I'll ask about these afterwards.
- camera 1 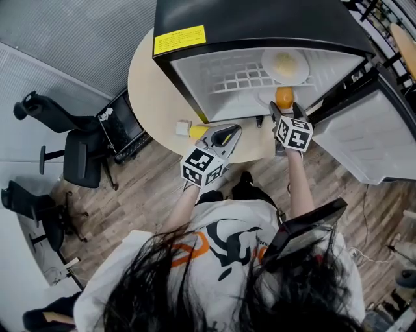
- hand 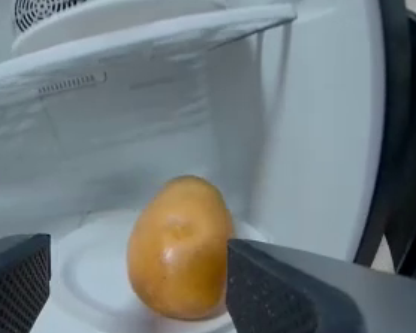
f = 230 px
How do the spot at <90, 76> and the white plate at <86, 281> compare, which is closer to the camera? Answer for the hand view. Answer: the white plate at <86, 281>
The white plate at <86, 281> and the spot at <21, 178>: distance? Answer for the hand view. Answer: 0.193 m
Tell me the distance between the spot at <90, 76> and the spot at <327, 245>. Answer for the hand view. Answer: 0.257 m
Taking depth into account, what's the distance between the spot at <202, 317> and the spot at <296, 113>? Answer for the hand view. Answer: 0.120 m
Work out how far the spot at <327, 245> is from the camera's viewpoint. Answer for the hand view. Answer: 0.118 m
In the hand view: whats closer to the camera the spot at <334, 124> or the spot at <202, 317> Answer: the spot at <334, 124>
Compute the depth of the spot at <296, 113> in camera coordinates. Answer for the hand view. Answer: 0.118 m
